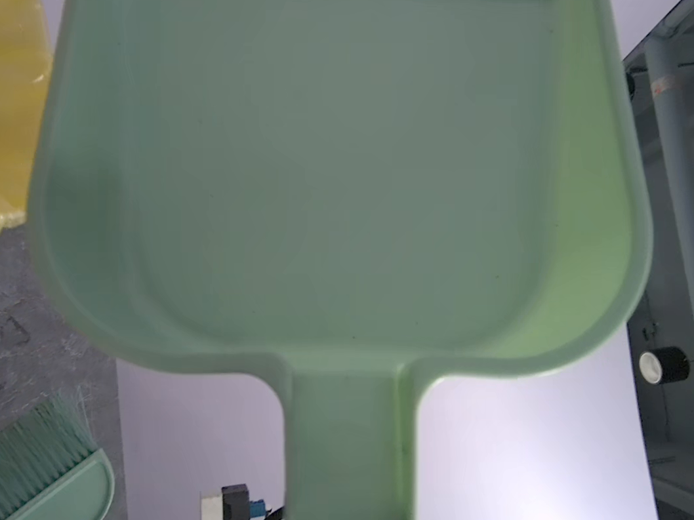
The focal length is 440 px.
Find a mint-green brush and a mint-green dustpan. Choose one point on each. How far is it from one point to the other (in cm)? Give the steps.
Mint-green brush: pixel (24, 497), depth: about 38.6 cm
Mint-green dustpan: pixel (339, 202), depth: about 12.6 cm
Gap across the image: about 33.0 cm
Depth gap = 38.6 - 12.6 = 26.0 cm
Distance = sqrt(gap across the image^2 + depth gap^2) = sqrt(33.0^2 + 26.0^2) = 42.0 cm
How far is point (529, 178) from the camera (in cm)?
12.8
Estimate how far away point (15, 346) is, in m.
0.52
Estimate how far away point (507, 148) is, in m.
0.13
